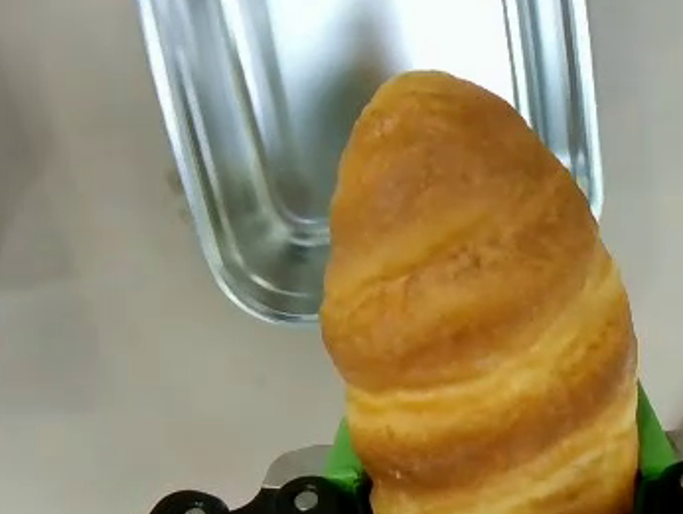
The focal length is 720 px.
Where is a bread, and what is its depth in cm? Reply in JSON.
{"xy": [476, 325], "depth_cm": 9.8}
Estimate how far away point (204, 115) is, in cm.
22.2
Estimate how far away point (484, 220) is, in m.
0.099
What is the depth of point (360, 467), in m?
0.113
